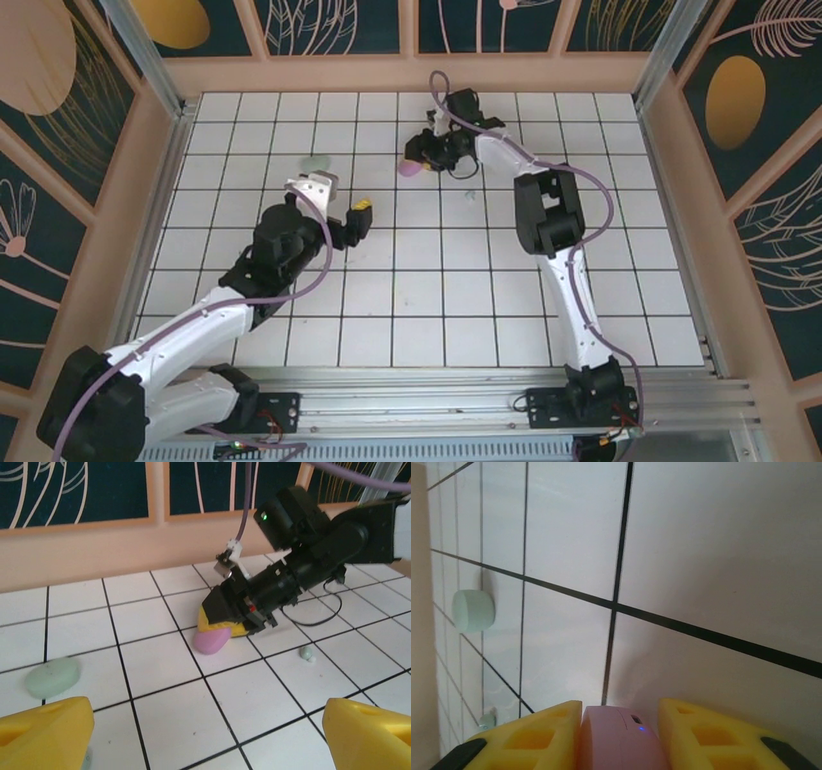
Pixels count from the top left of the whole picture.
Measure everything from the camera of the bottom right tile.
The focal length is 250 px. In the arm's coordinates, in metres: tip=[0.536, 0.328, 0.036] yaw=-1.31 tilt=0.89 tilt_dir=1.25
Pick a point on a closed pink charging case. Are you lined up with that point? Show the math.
Closed pink charging case: at (618, 739)
Going straight down, the gripper lands at: (621, 712)
Gap right in the picture ≈ 0.010 m
Gap up in the picture ≈ -0.003 m
Picture right, in the arm's axes = (cos(yaw), sin(yaw)) = (cos(-1.31), sin(-1.31)) = (0.258, -0.966)
Picture up, in the arm's axes = (-sin(yaw), cos(yaw)) = (0.966, 0.258)
Move = gap right * picture right + gap up * picture up = 0.010 * (0.258, -0.966) + (-0.003) * (0.966, 0.258) = (0.000, -0.010) m
Target = tip + move = (0.536, 0.328) + (0.000, -0.010) = (0.536, 0.318) m
Length of the move = sqrt(0.000^2 + (-0.010)^2) = 0.010 m
Lined up (within 0.02 m)? 0.010 < 0.02, so yes
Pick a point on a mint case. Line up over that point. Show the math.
Mint case: at (473, 610)
Going straight down, the gripper lands at: (621, 712)
Gap right in the picture ≈ -0.181 m
Gap up in the picture ≈ 0.042 m
Picture right, in the arm's axes = (cos(yaw), sin(yaw)) = (cos(-1.31), sin(-1.31)) = (0.258, -0.966)
Picture up, in the arm's axes = (-sin(yaw), cos(yaw)) = (0.966, 0.258)
Move = gap right * picture right + gap up * picture up = -0.181 * (0.258, -0.966) + 0.042 * (0.966, 0.258) = (-0.006, 0.186) m
Target = tip + move = (0.536, 0.328) + (-0.006, 0.186) = (0.530, 0.514) m
Length of the move = sqrt((-0.006)^2 + 0.186^2) = 0.186 m
Lined up already (within 0.02 m)? 0.186 >= 0.02, so no
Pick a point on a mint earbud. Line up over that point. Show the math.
Mint earbud: at (487, 720)
Going straight down, the gripper lands at: (621, 712)
Gap right in the picture ≈ -0.218 m
Gap up in the picture ≈ -0.072 m
Picture right, in the arm's axes = (cos(yaw), sin(yaw)) = (cos(-1.31), sin(-1.31)) = (0.258, -0.966)
Picture up, in the arm's axes = (-sin(yaw), cos(yaw)) = (0.966, 0.258)
Move = gap right * picture right + gap up * picture up = -0.218 * (0.258, -0.966) + (-0.072) * (0.966, 0.258) = (-0.126, 0.192) m
Target = tip + move = (0.536, 0.328) + (-0.126, 0.192) = (0.410, 0.520) m
Length of the move = sqrt((-0.126)^2 + 0.192^2) = 0.230 m
Lined up already (within 0.02 m)? 0.230 >= 0.02, so no
